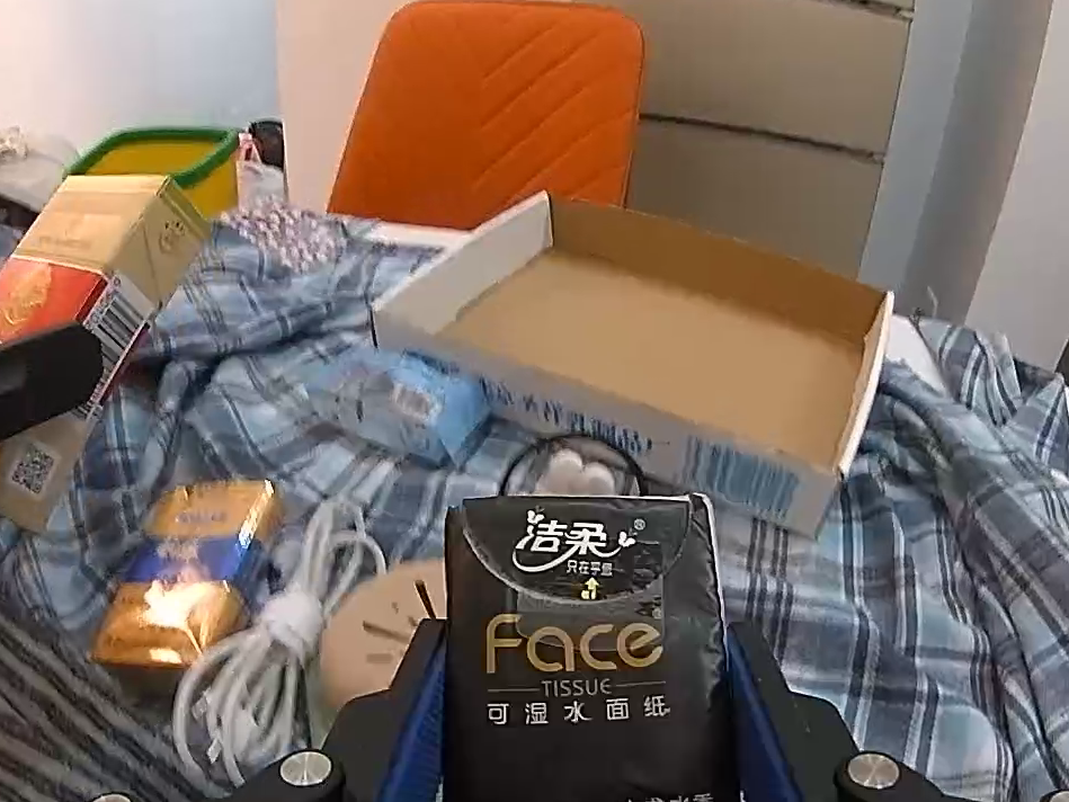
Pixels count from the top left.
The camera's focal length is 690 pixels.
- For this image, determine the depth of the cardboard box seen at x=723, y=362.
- 38.0 centimeters
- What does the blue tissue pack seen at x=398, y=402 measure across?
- 4.4 centimeters
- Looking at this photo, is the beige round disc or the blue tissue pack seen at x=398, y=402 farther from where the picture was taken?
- the blue tissue pack
